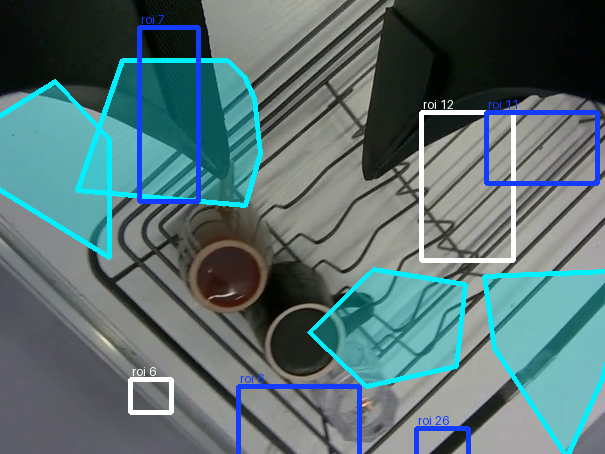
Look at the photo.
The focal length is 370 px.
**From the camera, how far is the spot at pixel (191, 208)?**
Around 11.6 inches

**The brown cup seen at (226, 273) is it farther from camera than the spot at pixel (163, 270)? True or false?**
False

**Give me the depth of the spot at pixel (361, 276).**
Around 13.0 inches

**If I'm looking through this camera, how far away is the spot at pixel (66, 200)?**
Around 11.0 inches

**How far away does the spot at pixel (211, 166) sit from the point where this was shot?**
Around 5.0 inches

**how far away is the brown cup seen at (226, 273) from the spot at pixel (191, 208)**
Around 4.3 inches

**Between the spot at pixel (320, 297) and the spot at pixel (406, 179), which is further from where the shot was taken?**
The spot at pixel (406, 179)

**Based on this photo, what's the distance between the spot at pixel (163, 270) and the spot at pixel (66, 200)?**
Around 3.5 inches

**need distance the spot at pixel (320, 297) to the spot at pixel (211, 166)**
Around 5.1 inches

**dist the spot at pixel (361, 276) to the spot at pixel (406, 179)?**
Around 3.7 inches

